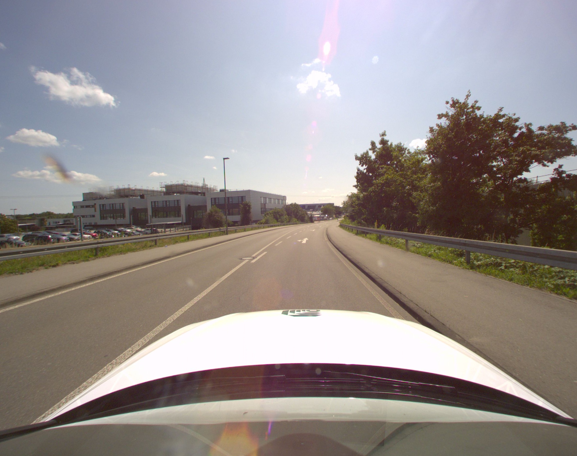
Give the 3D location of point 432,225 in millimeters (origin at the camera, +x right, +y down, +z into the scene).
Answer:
(7187, -123, 11439)

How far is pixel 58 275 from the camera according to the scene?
267 inches

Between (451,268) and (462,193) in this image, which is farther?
(462,193)

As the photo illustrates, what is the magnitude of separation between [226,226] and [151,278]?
76.1ft

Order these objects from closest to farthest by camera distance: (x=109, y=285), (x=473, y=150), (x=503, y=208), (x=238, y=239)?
(x=109, y=285)
(x=473, y=150)
(x=503, y=208)
(x=238, y=239)

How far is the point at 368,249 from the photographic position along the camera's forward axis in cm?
1079

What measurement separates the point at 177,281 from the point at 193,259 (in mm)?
3406

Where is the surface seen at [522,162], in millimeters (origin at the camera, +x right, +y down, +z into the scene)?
(8851, -2428, 8480)

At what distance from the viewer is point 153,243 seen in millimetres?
14563

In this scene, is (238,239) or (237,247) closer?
(237,247)

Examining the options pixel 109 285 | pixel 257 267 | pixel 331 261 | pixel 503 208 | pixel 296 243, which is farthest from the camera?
pixel 296 243

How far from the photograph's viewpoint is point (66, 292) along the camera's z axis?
5.40m

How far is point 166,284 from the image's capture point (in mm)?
5923

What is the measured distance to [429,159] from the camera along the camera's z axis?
11296 millimetres

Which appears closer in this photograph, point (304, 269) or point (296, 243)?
point (304, 269)

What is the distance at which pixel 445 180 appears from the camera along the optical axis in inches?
461

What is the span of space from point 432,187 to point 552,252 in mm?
7800

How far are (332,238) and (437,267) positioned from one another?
1232 cm

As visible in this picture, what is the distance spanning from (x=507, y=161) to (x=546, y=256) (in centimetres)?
602

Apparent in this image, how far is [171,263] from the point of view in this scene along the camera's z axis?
29.5 feet

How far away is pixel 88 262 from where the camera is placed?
9.02 m

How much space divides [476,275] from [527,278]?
0.85 m

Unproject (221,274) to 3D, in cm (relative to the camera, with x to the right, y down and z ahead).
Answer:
(-190, 130, 687)
